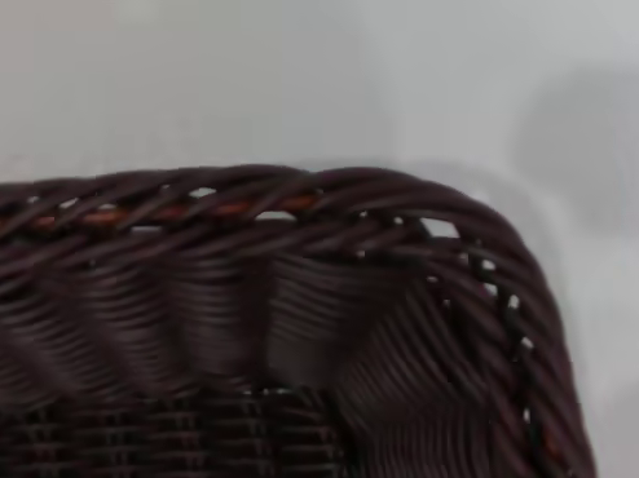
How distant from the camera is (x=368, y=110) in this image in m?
0.24

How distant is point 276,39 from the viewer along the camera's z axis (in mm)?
242

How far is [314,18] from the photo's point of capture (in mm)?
244

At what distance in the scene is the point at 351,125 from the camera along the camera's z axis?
0.788ft

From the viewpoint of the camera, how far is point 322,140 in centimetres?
23.9
